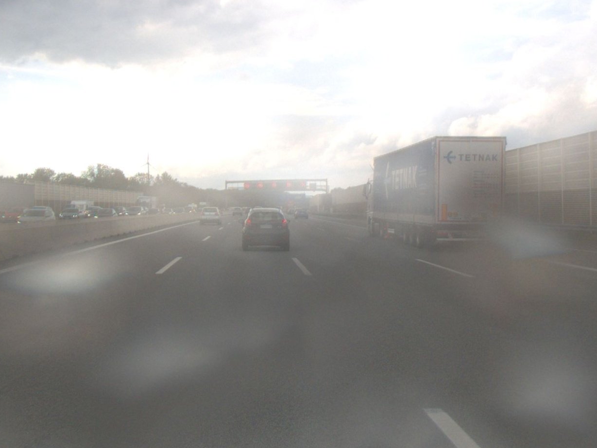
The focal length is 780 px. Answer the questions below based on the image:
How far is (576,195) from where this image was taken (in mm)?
46650

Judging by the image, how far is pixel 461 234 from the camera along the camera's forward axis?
2760cm

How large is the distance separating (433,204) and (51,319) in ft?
65.0

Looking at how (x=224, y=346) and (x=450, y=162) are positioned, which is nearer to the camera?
(x=224, y=346)

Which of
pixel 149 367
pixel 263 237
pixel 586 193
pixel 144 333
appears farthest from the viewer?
pixel 586 193

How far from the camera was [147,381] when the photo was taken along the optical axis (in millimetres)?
6930

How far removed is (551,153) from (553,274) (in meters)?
34.3

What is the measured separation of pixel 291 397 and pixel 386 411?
826 millimetres

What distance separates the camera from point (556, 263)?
71.4 feet

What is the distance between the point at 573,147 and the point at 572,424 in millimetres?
44451

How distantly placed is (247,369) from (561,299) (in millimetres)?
7996

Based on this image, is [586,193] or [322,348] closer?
[322,348]

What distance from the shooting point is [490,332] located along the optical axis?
995cm

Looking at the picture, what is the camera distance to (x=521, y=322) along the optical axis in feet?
35.0

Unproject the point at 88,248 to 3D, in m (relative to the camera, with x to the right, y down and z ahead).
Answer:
(-7.54, 0.84, 27.90)

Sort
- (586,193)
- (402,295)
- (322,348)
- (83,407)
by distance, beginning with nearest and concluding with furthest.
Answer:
(83,407) → (322,348) → (402,295) → (586,193)

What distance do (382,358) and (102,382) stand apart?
2893 mm

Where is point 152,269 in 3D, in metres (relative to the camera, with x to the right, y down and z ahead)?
(-3.54, 1.06, 18.91)

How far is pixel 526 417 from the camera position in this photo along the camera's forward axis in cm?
597

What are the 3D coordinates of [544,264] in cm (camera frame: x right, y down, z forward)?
(674, 105, 2188)

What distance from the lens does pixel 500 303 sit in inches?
507

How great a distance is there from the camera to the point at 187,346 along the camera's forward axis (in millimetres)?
8720
